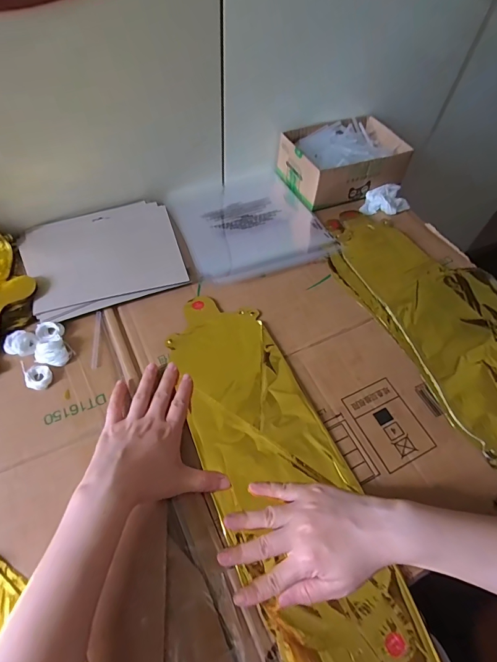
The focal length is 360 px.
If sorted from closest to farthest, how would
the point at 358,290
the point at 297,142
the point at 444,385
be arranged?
the point at 444,385
the point at 358,290
the point at 297,142

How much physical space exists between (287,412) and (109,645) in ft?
0.815

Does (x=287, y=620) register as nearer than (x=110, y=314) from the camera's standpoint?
Yes

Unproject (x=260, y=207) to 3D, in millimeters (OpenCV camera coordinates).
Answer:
(20, -204, 603)

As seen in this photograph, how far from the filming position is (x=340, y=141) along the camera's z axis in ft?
2.002

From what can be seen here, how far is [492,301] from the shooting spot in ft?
1.699

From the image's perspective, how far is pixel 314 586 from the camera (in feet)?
0.994

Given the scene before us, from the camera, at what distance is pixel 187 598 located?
313 millimetres

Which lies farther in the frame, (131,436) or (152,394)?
(152,394)

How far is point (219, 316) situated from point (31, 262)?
0.270 metres

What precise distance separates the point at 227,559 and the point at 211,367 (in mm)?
193

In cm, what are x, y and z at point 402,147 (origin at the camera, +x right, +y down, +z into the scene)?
(25.5, -30.5, 60.4)

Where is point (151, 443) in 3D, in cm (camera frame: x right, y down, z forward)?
(-9.2, 10.6, 34.4)

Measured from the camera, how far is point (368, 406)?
416mm

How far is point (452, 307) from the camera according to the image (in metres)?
0.497

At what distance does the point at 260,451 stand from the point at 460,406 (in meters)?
0.238

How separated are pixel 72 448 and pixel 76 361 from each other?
10.3cm

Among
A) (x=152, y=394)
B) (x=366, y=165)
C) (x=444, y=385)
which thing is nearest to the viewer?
(x=152, y=394)

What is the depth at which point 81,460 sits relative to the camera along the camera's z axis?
0.364 meters

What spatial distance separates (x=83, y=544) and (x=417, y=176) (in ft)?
5.193

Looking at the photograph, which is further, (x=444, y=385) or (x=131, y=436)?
(x=444, y=385)

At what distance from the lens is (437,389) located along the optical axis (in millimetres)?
430

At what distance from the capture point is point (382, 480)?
1.227ft
